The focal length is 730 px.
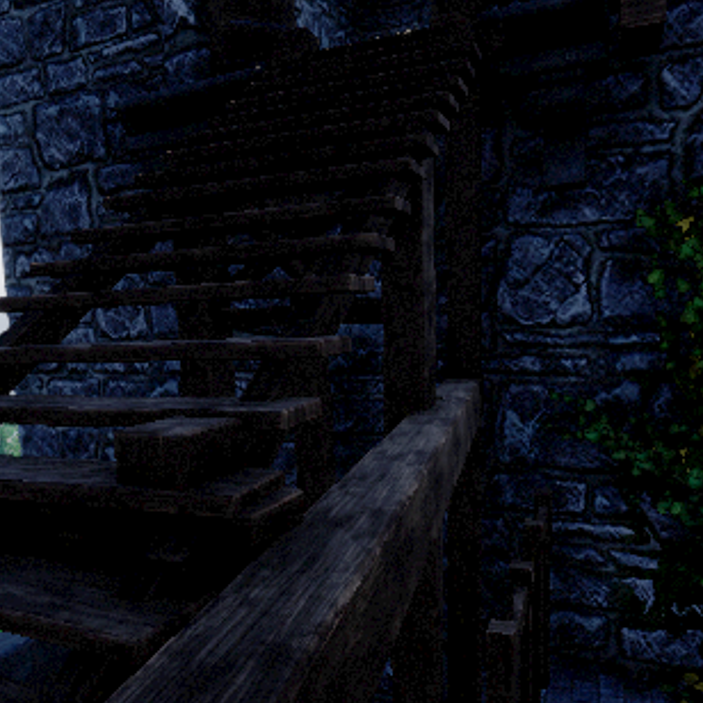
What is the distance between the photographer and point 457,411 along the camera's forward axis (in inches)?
171

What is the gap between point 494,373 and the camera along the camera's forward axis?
268 inches

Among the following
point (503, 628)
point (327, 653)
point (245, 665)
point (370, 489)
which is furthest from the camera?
point (503, 628)

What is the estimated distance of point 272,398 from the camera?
7.78 ft

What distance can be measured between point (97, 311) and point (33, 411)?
6.48 metres

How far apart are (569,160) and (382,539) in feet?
16.7

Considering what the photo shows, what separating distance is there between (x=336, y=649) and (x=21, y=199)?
8.87 m

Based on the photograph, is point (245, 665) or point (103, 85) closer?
point (245, 665)

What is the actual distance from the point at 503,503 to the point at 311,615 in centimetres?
566

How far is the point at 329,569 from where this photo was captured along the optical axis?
1.70 metres

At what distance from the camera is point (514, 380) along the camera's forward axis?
674 cm

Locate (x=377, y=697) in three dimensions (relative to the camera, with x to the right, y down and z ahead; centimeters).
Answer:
(26, 364, 741)

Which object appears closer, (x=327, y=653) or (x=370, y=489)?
(x=327, y=653)

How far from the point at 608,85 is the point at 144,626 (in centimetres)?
599

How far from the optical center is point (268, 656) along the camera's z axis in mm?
1248

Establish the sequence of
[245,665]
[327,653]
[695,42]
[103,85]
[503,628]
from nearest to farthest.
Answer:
[245,665] → [327,653] → [503,628] → [695,42] → [103,85]

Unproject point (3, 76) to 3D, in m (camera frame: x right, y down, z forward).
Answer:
(-4.31, -3.35, 8.87)

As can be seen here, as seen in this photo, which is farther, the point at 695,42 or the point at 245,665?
the point at 695,42

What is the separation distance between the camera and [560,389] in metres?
6.60

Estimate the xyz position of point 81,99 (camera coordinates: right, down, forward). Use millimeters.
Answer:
(-3157, -2874, 8420)

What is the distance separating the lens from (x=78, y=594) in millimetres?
1820

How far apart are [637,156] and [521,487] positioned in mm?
2882

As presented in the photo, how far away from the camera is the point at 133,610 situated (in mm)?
1717
